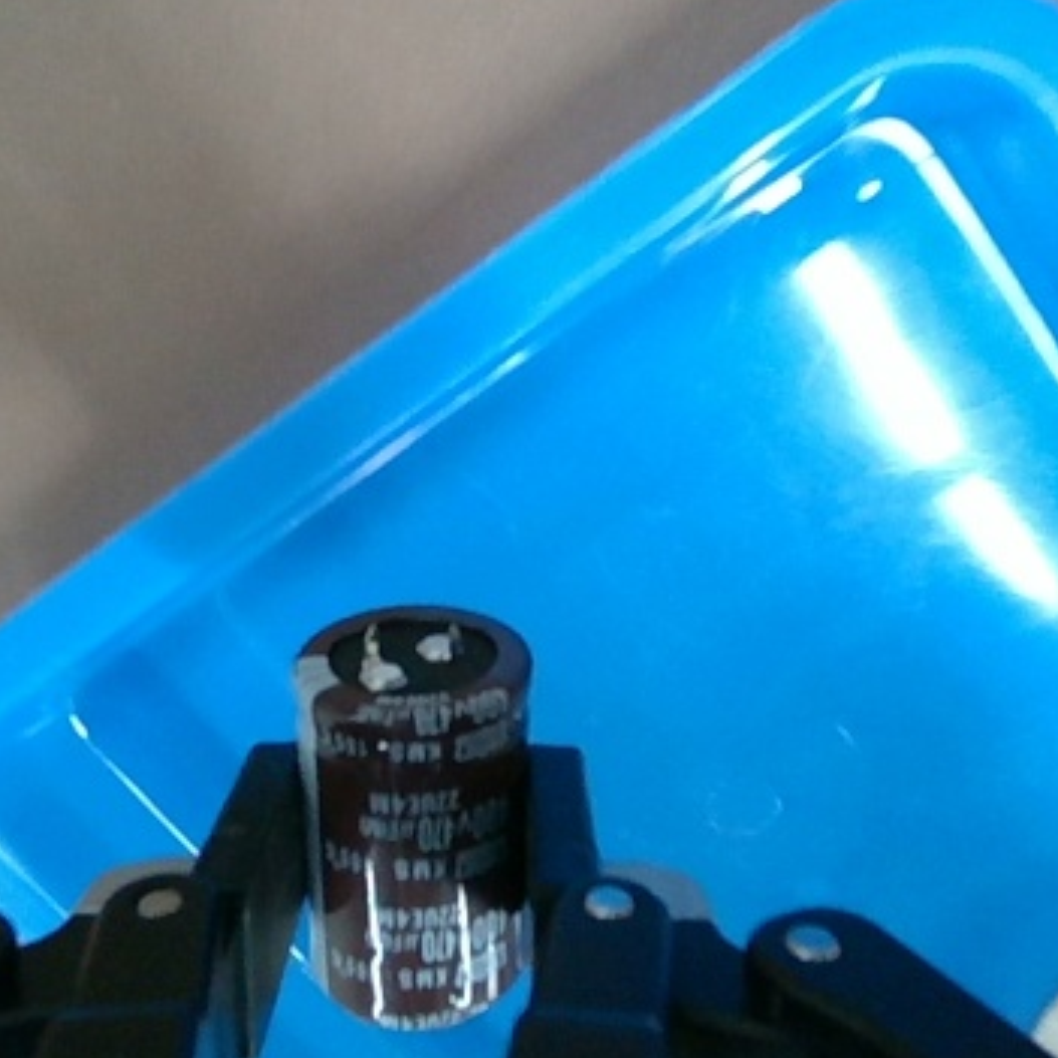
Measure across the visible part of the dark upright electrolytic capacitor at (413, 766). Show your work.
Physical size ≈ 5.3 cm
Edges: (412, 610), (416, 1029)
Size in the image = √((416 − 412)² + (1029 − 610)²) = 419 px
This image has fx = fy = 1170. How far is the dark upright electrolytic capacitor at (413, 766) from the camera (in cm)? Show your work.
Depth = focal length × physical size ÷ size in the image = 1170 × 5.3 ÷ 419 = 14.8 cm
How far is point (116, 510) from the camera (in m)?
0.246
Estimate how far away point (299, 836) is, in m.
0.152
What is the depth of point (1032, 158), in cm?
19.9
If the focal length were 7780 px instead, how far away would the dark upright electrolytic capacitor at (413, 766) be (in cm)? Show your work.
Depth = focal length × physical size ÷ size in the image = 7780 × 5.3 ÷ 419 = 98.4 cm
